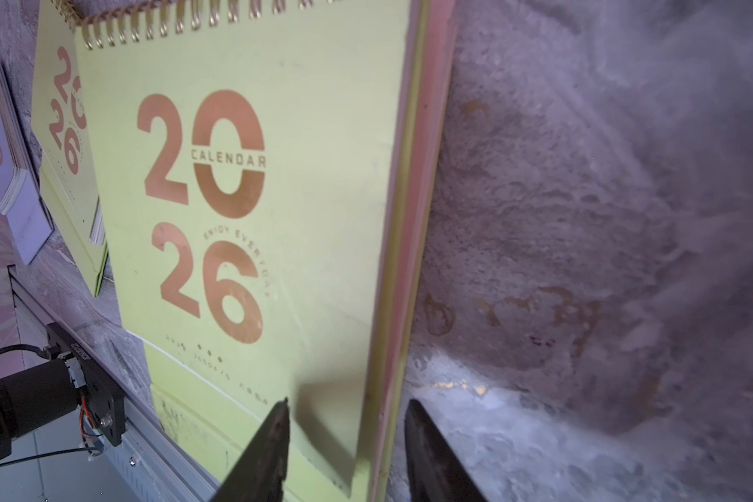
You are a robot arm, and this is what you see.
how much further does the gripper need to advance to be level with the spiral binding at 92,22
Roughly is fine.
8 centimetres

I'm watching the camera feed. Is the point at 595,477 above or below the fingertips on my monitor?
below

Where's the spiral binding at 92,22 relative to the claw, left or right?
left

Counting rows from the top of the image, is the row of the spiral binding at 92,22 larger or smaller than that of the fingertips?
smaller

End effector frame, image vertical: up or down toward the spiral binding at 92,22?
up

